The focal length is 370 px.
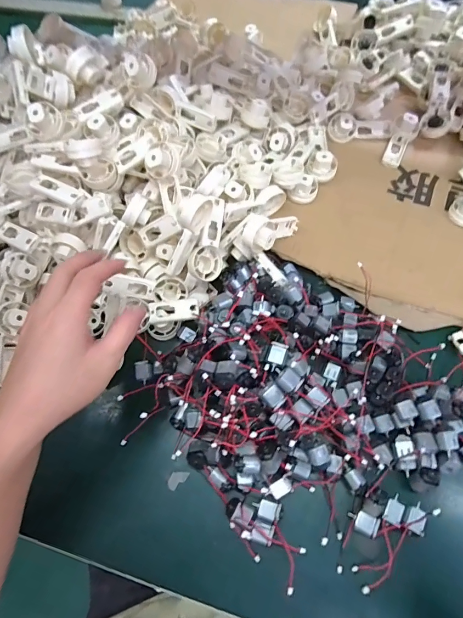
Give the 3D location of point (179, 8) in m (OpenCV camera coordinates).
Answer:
(-0.097, -0.558, 0.688)

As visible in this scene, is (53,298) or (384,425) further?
(384,425)

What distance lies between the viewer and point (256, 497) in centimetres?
35.8

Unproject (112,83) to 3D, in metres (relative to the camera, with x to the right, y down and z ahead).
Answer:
(-0.156, -0.296, 0.487)

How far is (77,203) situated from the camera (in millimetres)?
409

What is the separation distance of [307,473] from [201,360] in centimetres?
14.6

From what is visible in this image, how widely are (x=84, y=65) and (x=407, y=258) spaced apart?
44.9 centimetres

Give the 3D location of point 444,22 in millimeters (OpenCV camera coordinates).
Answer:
(319, -430, 555)

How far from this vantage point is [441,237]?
0.471m

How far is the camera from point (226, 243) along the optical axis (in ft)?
1.464

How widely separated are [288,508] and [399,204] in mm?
400

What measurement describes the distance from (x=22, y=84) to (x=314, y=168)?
373 mm

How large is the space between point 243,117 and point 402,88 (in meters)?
0.270

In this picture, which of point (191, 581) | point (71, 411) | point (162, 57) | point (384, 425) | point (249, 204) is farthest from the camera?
point (162, 57)

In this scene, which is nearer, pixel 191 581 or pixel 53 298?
pixel 53 298

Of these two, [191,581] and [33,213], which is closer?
[191,581]

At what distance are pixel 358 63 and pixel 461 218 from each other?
0.300 m

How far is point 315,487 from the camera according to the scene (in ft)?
1.190

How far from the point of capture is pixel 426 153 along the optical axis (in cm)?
53.9

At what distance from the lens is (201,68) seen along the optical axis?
535mm

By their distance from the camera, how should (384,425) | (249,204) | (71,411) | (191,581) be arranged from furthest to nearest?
(249,204) > (384,425) > (191,581) > (71,411)

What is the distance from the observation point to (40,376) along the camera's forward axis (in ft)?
0.858

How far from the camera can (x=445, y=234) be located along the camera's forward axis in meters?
0.472
